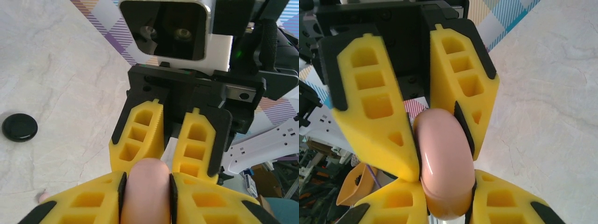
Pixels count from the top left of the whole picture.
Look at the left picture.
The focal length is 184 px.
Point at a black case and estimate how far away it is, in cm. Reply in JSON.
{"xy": [20, 127], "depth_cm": 29.3}
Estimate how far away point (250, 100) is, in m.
0.12
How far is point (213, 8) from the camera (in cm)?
7.6
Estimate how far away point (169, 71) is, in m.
0.13
